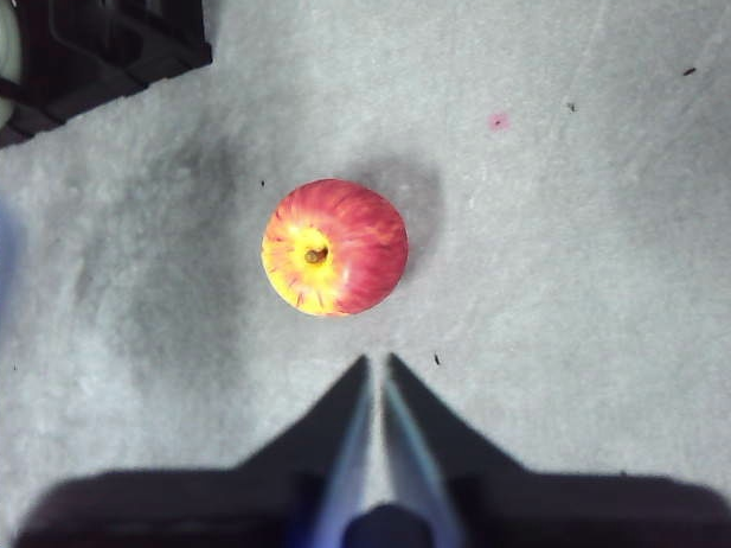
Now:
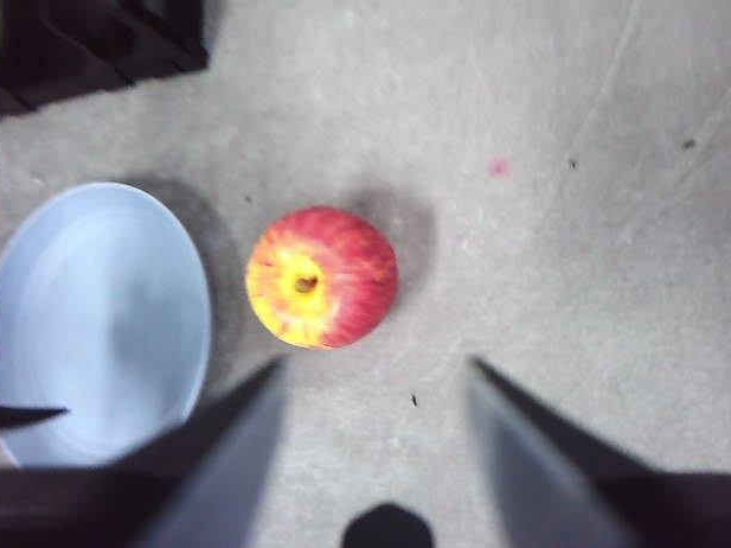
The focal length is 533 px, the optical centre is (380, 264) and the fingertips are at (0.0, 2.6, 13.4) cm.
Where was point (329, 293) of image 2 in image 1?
[338, 261]
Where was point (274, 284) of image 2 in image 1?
[286, 257]
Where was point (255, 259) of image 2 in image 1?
[267, 236]
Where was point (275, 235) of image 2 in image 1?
[283, 211]
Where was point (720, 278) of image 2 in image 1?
out of view
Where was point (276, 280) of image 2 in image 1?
[288, 254]
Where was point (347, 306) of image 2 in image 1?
[357, 272]
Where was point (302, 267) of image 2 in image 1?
[311, 239]
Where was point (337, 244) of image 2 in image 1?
[340, 213]
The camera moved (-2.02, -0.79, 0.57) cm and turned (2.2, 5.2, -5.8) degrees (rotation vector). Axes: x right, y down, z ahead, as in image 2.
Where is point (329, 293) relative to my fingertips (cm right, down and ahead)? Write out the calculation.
In image 1: (338, 261)
Lens distortion: small
With the camera's turn undone = (338, 261) rotated by (-2.2, -5.2, 5.8) degrees = (288, 275)
Disparity in x = 288 - 329 = -41 px
Pixels from centre = 288 - 380 = -92 px
Depth = (focal length · move right - pixels from centre · move ahead) / disparity = (533 · (-2.02) - (-92) · 0.57) / (-41) = (-1076.66 - (-52.44)) / (-41) = -1024.22 / (-41) = 25.0 cm
Right of the camera = (x - centre x) · depth / focal length = (329 - 380) · 25.0 / 533 = -2.4 cm
Down from the camera = (y - centre y) · depth / focal length = (293 - 264) · 25.0 / 533 = 1.4 cm
Offset = (right, down, depth) - fingertips = (-2.4, 1.4, 25.0) - (0.0, 2.6, 13.4) = (-2.4, -1.2, 11.6) cm
Between the fingers? no
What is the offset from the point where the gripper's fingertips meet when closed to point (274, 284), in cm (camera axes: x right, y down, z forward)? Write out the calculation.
In image 1: (286, 257)
Lens distortion: small
With the camera's turn undone = (286, 257) rotated by (-2.2, -5.2, 5.8) degrees = (235, 265)
Disparity in x = 235 - 274 = -39 px
Pixels from centre = 235 - 380 = -145 px
Depth = (focal length · move right - pixels from centre · move ahead) / disparity = (533 · (-2.02) - (-145) · 0.57) / (-39) = (-1076.66 - (-82.65)) / (-39) = -994.01 / (-39) = 25.5 cm
Right of the camera = (x - centre x) · depth / focal length = (274 - 380) · 25.5 / 533 = -5.1 cm
Down from the camera = (y - centre y) · depth / focal length = (284 - 264) · 25.5 / 533 = 1.0 cm
Offset = (right, down, depth) - fingertips = (-5.1, 1.0, 25.5) - (0.0, 2.6, 13.4) = (-5.1, -1.6, 12.1) cm
Between the fingers? no
